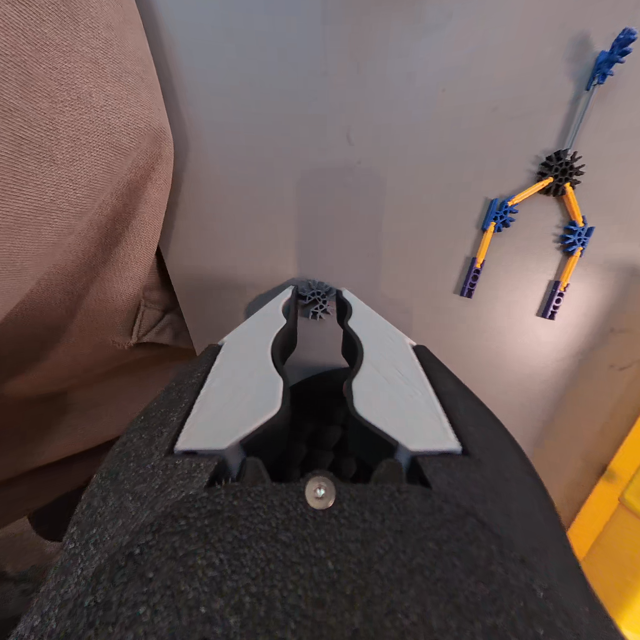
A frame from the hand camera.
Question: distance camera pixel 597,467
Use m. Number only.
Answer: 0.183

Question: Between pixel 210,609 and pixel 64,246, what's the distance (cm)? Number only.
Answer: 12.3

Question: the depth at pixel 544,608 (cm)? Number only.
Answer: 3.9

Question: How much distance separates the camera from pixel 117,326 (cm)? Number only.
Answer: 13.3

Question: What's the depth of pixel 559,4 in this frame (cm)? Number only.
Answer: 13.2

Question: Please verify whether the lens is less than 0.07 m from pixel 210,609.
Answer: Yep.

